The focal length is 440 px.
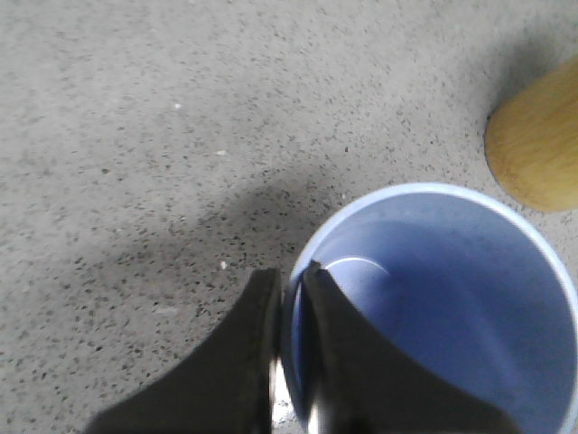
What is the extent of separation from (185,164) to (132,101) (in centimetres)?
4.5

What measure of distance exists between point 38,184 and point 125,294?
71 millimetres

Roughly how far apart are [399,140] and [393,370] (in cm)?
21.4

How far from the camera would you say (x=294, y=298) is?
4.63 inches

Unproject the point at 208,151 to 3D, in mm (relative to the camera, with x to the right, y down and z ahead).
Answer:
(-45, -25, 245)

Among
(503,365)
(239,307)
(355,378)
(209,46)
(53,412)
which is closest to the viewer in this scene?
(355,378)

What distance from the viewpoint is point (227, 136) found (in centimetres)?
24.9

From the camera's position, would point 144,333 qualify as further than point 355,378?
Yes

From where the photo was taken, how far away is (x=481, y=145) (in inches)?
11.04

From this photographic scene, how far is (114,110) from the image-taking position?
0.240 m

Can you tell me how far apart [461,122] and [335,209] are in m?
0.103

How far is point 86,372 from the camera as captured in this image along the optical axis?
20.9 centimetres

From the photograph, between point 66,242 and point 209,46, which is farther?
point 209,46

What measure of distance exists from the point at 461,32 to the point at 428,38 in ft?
0.083

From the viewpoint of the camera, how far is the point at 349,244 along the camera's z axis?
185mm

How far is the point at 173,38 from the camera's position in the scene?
0.257 m

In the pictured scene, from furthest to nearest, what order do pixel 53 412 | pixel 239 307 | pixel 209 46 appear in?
1. pixel 209 46
2. pixel 53 412
3. pixel 239 307

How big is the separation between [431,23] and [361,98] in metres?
0.077

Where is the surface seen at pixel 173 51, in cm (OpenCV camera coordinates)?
(-6.6, -8.3, 25.5)

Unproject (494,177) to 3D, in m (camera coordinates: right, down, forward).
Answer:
(0.127, -0.012, 0.276)

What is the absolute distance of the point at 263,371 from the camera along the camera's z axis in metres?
0.079

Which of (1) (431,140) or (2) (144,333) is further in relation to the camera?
(1) (431,140)

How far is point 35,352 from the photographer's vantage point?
8.17 inches
